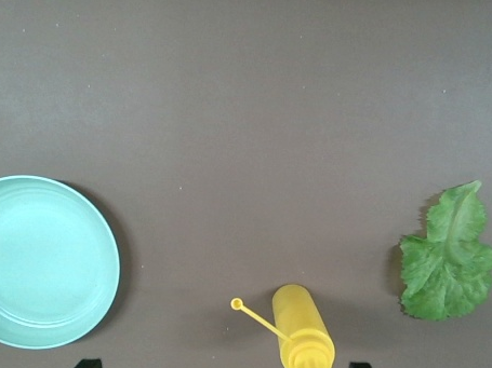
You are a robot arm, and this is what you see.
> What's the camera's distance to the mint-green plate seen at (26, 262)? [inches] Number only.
19
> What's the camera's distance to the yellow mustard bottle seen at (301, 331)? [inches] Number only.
14
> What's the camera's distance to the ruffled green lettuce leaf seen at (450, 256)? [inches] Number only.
19
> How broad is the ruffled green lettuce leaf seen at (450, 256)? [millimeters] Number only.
96
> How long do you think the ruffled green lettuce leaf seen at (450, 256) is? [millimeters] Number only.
138
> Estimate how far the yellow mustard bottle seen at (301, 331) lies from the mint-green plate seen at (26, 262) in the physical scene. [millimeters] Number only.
330
